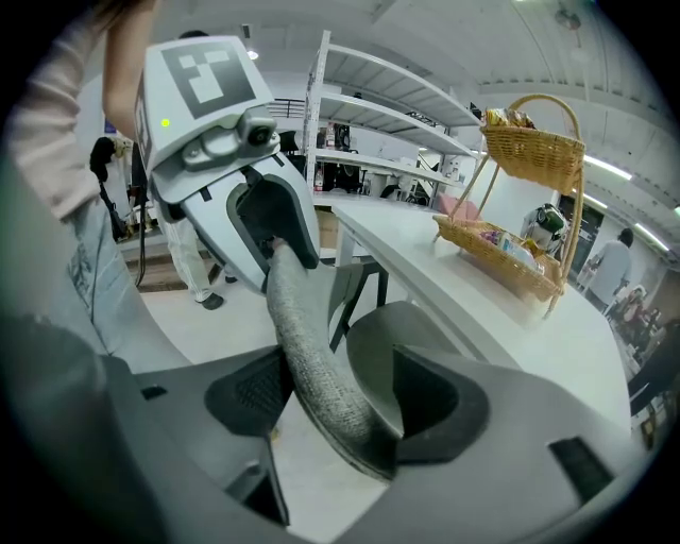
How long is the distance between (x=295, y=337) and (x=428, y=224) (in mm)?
480

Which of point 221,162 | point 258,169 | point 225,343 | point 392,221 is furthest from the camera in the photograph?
point 225,343

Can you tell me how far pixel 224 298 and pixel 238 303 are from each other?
147 mm

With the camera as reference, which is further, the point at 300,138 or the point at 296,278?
the point at 300,138

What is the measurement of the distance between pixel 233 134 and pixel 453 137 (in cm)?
284.8

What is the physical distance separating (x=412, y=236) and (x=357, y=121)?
1760 millimetres

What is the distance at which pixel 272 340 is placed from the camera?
885mm

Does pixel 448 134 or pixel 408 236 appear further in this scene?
pixel 448 134

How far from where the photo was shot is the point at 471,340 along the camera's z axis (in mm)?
130

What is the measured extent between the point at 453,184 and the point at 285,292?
219.2cm

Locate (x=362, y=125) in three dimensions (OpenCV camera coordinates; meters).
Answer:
(0.222, -1.542, 1.403)

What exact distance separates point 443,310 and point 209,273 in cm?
165.5

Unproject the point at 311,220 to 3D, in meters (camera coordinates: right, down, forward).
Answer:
(-0.030, -0.045, 0.151)

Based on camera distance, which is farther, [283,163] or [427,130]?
[427,130]

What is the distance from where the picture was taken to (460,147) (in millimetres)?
1263

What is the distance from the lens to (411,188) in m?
3.68

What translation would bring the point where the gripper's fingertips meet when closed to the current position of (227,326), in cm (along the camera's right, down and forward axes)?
(-75.0, 34.5, 77.9)

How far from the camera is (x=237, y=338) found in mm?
838

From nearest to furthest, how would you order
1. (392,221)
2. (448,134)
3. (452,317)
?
(452,317) → (392,221) → (448,134)

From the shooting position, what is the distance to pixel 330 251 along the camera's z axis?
150.0 cm

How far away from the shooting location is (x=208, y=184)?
0.10 m

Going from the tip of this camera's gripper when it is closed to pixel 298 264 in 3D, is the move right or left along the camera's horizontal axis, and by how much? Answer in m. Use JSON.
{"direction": "left", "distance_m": 0.035}

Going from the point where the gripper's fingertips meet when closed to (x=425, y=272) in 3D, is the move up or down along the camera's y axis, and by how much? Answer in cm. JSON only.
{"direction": "up", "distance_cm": 4.5}

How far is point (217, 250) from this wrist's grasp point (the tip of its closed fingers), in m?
0.12

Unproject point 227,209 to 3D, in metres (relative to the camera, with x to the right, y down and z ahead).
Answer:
(-0.095, -0.047, 0.112)

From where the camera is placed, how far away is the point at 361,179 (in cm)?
324.1

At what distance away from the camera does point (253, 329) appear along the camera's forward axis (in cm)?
91.2
